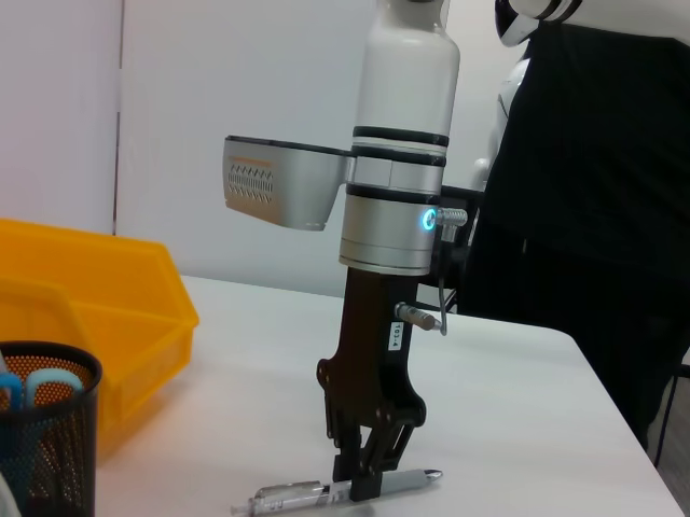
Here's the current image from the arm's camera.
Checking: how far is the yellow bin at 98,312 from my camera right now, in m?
0.543m
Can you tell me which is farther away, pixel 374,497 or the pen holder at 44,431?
Pixel 374,497
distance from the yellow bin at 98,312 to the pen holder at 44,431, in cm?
25.3cm
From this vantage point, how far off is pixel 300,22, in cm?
80.2cm
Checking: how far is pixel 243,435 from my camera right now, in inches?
19.2in
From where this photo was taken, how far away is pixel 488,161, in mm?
2170mm
